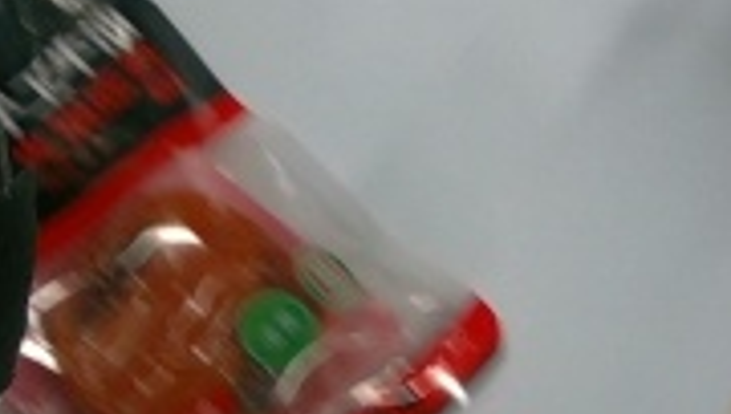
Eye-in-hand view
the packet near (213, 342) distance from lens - 190 mm
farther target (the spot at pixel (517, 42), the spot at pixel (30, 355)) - the spot at pixel (517, 42)
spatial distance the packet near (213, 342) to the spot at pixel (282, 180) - 55 mm
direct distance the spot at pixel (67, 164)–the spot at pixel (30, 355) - 46 mm
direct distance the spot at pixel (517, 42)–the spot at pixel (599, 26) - 31 mm
